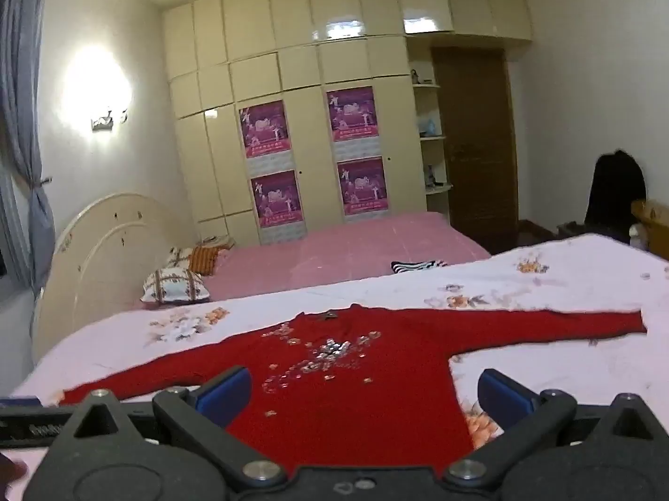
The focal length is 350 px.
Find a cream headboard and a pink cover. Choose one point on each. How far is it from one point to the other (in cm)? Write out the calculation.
Cream headboard: pixel (121, 239), depth ≈ 163.0 cm
Pink cover: pixel (353, 251), depth ≈ 159.3 cm
Offset in the image plane ≈ 135.7 cm
Depth offset = 163.0 − 159.3 = 3.7 cm
Total distance = √(offset in the image plane² + depth offset²) = √(135.7² + 3.7²) = 135.8 cm
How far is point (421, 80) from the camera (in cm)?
263.0
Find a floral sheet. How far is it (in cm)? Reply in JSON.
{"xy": [590, 268], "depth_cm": 68.6}
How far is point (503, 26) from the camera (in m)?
2.192
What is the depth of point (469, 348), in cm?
51.9
